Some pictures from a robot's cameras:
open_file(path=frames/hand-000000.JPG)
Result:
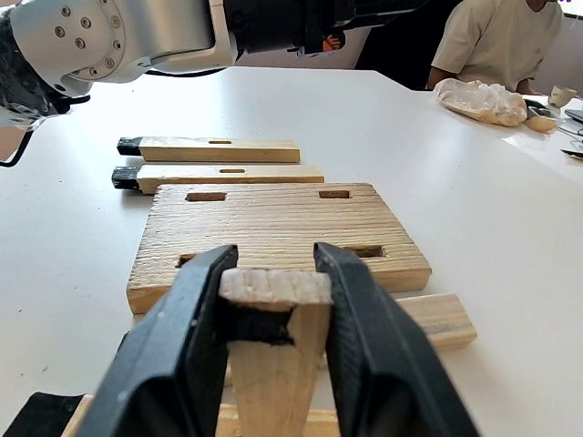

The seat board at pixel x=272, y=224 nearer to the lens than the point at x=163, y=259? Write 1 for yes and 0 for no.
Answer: 0
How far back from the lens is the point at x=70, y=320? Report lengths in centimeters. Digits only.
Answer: 17.8
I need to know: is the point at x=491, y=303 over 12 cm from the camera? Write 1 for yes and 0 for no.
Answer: 1
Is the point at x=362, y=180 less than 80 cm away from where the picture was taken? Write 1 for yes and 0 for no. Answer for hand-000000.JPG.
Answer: 1
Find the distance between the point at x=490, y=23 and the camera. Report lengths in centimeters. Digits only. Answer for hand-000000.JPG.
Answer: 93.2
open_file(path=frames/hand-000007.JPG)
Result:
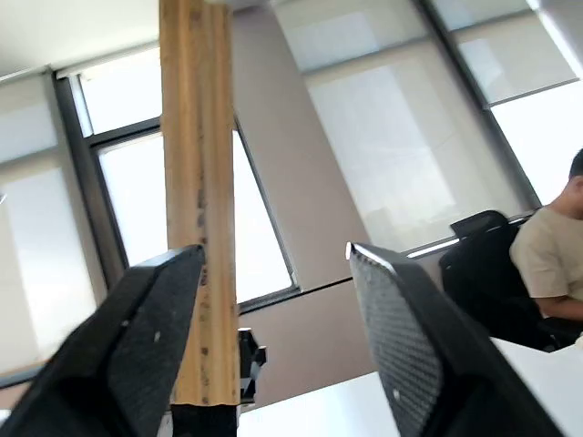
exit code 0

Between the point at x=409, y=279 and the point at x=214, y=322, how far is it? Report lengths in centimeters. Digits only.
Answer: 10.2
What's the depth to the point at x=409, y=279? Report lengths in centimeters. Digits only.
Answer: 6.7
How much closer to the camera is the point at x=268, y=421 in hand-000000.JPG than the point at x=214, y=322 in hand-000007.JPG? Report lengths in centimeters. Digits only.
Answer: 4.5
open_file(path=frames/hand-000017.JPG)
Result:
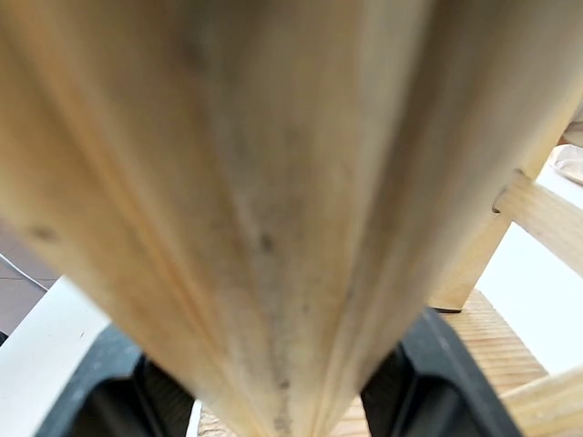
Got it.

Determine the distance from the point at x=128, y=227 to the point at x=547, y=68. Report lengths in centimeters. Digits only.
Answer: 7.9
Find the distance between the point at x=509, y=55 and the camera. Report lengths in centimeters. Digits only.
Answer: 4.2
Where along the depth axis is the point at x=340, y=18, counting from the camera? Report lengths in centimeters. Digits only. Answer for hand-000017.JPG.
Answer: 3.6
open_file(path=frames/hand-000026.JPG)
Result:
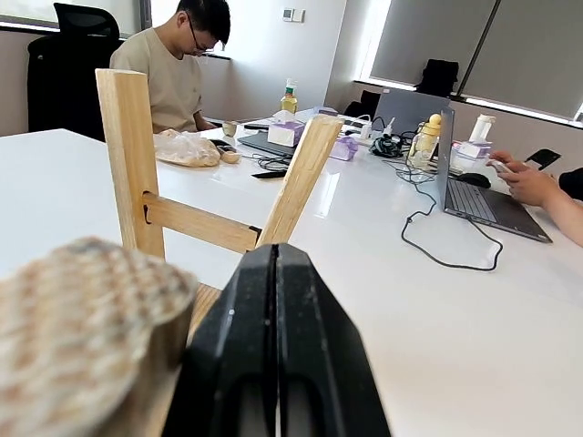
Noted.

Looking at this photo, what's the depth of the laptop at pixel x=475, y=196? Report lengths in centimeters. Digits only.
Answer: 78.5
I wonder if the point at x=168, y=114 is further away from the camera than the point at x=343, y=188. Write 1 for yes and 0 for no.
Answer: 1
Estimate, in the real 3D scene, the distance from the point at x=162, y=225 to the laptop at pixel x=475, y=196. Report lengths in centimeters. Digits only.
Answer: 86.1
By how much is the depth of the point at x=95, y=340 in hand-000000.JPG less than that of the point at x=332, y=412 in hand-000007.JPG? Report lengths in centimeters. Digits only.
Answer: 50.0
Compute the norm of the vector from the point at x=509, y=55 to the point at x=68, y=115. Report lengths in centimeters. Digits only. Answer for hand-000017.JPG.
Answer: 6.8
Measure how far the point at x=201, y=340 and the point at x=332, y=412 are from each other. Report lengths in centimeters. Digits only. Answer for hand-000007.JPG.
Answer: 66.8
